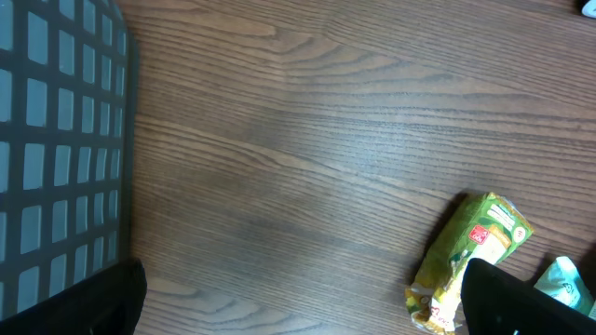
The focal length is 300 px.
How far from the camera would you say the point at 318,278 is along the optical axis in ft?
1.033

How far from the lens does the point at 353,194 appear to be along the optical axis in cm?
31.2

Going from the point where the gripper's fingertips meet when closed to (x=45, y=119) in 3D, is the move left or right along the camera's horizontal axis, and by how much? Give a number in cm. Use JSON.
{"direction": "left", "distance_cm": 15.0}

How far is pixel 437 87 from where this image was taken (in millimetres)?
309

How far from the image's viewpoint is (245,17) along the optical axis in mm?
311

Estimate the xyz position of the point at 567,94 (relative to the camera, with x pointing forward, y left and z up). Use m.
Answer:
(0.306, -0.275, 0.076)

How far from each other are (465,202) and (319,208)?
5.68 inches

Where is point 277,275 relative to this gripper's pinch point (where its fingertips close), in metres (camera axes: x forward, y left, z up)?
(0.220, 0.021, -0.079)

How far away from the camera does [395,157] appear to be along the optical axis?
311mm

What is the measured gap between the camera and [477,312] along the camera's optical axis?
3.18 inches

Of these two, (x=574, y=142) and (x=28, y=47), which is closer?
(x=28, y=47)

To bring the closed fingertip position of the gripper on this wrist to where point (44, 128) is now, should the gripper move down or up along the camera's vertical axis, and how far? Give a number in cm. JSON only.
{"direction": "up", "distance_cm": 5.7}

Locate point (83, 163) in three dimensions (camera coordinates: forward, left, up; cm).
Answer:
(21.9, 15.8, 0.4)

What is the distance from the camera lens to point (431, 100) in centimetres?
30.9

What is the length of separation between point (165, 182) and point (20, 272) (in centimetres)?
15.7

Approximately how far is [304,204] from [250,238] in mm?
66

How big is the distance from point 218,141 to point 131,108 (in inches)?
3.65

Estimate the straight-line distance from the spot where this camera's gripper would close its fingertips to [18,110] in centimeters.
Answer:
17.4

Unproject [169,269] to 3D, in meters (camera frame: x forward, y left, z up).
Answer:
(0.318, 0.138, -0.107)

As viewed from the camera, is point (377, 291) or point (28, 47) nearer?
point (28, 47)

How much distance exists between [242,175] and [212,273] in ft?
0.354

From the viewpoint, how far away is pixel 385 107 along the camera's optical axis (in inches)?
12.20

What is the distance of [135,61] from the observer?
1.009 feet

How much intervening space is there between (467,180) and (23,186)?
357 mm
